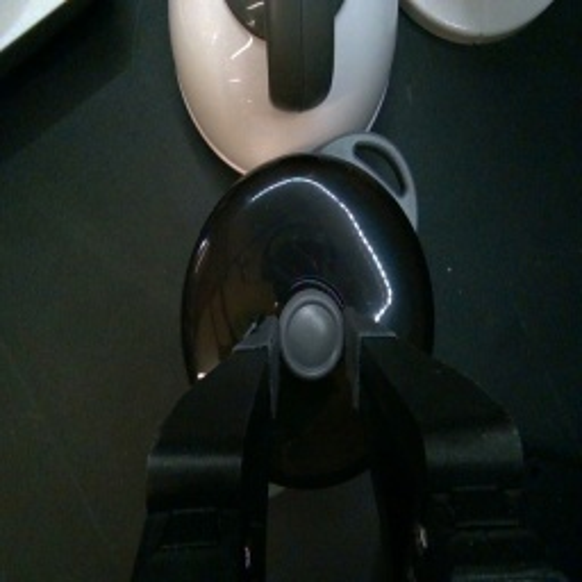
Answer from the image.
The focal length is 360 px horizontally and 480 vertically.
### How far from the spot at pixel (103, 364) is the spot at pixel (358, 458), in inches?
My estimate is 6.7 in.

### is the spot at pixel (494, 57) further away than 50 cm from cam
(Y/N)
N

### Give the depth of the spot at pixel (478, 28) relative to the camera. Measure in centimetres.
About 21.9 cm.

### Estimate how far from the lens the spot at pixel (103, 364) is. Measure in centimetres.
I'd estimate 22.9 cm.

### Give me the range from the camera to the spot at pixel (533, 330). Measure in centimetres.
23.1 cm or so.

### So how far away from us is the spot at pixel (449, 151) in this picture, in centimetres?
It's about 22.8 cm away.

